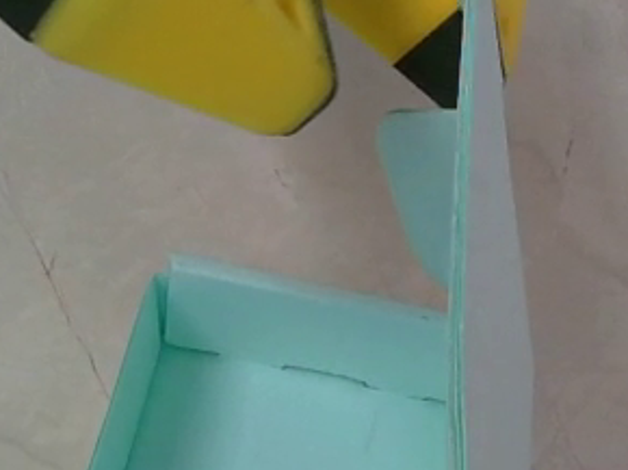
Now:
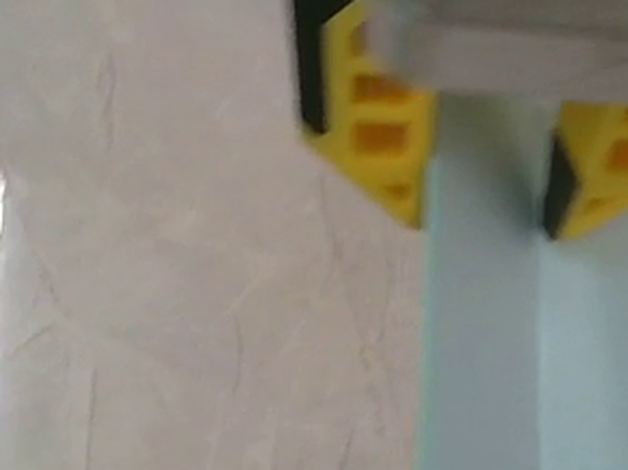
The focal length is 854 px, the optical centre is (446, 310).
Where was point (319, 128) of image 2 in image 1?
moved
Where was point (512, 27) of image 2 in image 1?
moved
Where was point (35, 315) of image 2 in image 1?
out of view
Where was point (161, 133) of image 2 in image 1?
out of view
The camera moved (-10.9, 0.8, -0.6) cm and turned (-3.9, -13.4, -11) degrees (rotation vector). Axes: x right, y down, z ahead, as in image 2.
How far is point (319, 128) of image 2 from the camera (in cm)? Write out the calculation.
Match in image 1: it moved, so can't triangulate
Estimated depth ~ 16.3 cm
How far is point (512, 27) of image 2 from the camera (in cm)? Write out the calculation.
Match in image 1: it moved, so can't triangulate
Estimated depth ~ 8.2 cm
